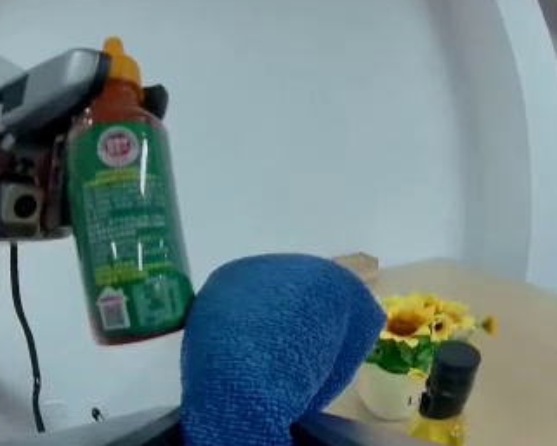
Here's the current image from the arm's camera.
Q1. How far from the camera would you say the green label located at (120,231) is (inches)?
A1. 3.5 inches

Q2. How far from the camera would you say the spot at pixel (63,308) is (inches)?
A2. 27.7 inches

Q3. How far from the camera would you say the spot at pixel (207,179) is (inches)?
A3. 32.3 inches

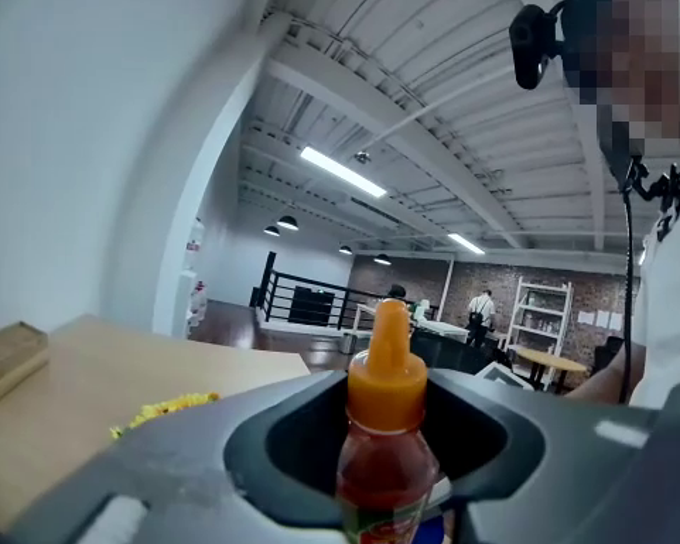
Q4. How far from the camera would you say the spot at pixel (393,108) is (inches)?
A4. 67.2 inches

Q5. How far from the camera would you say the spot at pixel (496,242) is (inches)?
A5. 155.8 inches

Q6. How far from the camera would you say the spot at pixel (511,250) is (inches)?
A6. 141.1 inches

